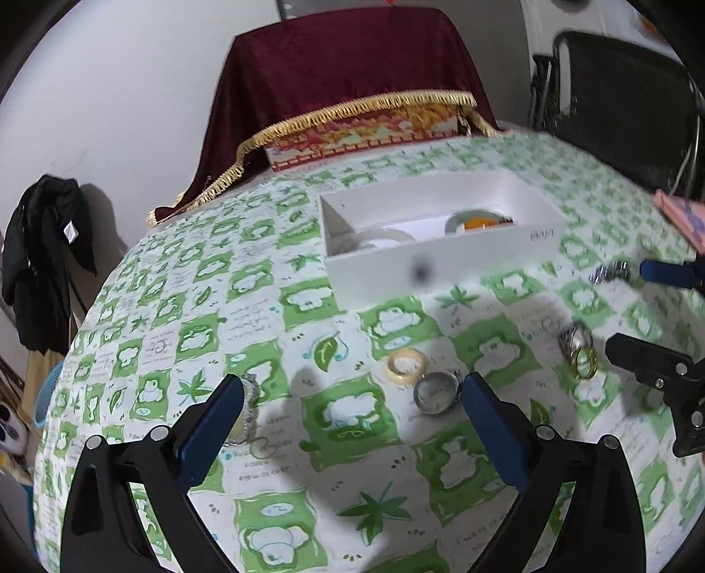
the spot at 470,352-the spot at 551,187 closer to camera: The spot at 470,352
the spot at 518,394 depth value: 0.12 meters
closest to lens, the spot at 357,295 or the spot at 287,211: The spot at 357,295
the spot at 562,154/the spot at 553,358 closer to camera: The spot at 553,358
3D distance between the spot at 553,358 and the spot at 357,295: 0.13 meters
direct distance the spot at 562,154–the spot at 470,352: 0.52 meters
